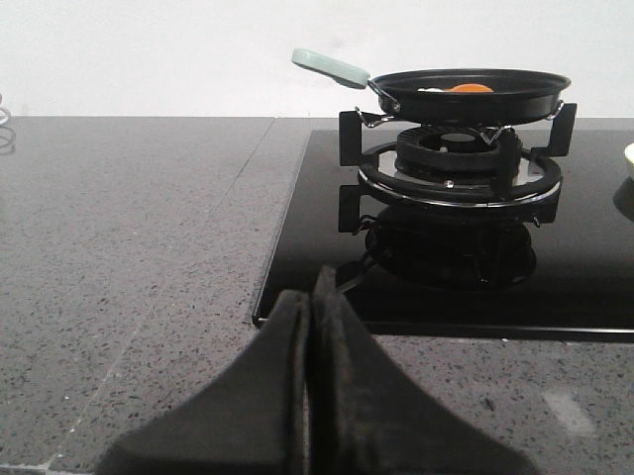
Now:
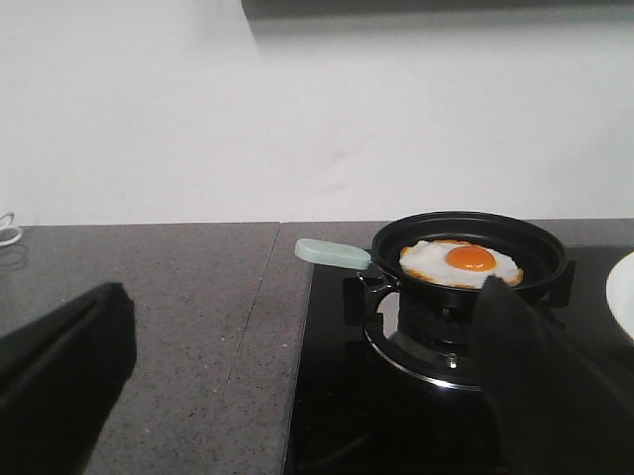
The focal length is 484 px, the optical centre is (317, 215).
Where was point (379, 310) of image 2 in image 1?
[375, 159]
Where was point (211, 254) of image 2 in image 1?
[203, 135]
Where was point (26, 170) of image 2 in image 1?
[14, 54]
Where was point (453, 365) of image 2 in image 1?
[450, 186]
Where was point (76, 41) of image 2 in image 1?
out of view
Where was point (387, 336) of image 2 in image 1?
[382, 172]
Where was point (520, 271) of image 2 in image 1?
hidden
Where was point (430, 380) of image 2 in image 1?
[427, 201]
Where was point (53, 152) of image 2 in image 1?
[42, 34]
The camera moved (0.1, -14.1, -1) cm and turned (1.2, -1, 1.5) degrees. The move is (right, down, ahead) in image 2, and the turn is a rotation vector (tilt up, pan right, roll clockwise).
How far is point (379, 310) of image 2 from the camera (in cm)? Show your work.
Match in image 1: (375, 159)
Lens distortion: small
Corrected for the turn = (375, 159) rotated by (-1.2, 1, -1.5) degrees = (382, 168)
Parallax in y = 168 - 310 = -142 px
Pixels from centre = 168 - 215 = -47 px
Depth = (focal length × move down - pixels from centre × move ahead) / parallax = (484 × (-14.1) - (-47) × (-1)) / (-142) = (-6824.4 - 47) / (-142) = -6871.4 / (-142) = 48.4 cm
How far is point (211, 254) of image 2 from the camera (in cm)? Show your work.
Match in image 1: (203, 135)
Lens distortion: small
Corrected for the turn = (203, 135) rotated by (-1.2, 1, -1.5) degrees = (210, 149)
Parallax in y = 149 - 254 = -105 px
Pixels from centre = 149 - 215 = -66 px
Depth = (focal length × move down - pixels from centre × move ahead) / parallax = (484 × (-14.1) - (-66) × (-1)) / (-105) = (-6824.4 - 66) / (-105) = -6890.4 / (-105) = 65.6 cm
